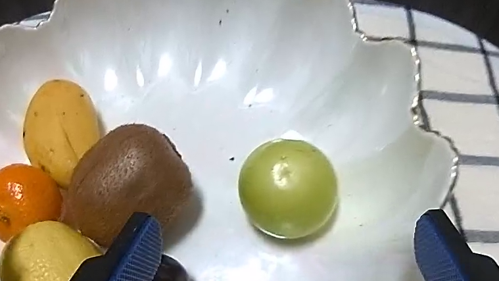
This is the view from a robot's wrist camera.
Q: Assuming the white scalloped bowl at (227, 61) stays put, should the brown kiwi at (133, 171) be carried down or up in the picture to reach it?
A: up
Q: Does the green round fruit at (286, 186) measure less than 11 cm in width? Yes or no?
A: yes
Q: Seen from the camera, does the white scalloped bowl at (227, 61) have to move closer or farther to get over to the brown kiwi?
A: closer
